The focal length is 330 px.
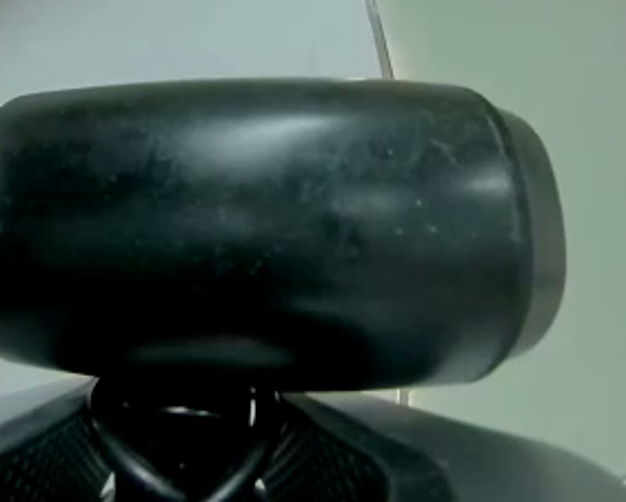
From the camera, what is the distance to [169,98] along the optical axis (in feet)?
0.216

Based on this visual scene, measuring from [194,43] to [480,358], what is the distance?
67.7cm

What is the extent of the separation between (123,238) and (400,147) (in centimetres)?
6.1

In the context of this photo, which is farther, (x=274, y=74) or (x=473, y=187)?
(x=274, y=74)

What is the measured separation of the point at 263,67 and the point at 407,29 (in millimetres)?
348

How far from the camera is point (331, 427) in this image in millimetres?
81

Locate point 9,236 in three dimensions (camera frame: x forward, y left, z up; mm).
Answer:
(53, 65, 1)

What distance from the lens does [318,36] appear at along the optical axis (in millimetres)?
491

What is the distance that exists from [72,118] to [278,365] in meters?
0.076

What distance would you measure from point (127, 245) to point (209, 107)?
35mm

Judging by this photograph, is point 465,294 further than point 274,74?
No

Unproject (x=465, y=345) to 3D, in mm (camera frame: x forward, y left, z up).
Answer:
(84, -37, -23)

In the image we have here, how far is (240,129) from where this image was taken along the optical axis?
0.216 ft

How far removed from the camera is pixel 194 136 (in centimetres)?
6.3

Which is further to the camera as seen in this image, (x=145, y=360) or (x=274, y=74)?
(x=274, y=74)

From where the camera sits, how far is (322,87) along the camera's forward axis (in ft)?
0.249

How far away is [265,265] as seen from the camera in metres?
0.066

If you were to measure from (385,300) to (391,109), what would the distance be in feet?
0.136

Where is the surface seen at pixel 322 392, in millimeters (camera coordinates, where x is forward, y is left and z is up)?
(92, -4, -38)

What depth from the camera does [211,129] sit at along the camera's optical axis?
0.065 meters

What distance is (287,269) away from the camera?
67 mm
